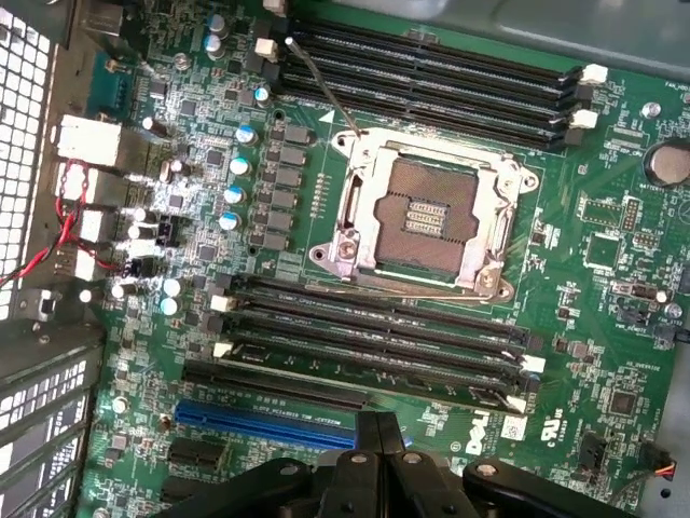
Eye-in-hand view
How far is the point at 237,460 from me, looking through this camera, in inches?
8.5

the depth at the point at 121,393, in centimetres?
21.2

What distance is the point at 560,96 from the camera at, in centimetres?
20.2

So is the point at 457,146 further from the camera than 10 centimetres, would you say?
yes

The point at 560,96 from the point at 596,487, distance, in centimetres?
20.0

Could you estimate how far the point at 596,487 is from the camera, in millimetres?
220

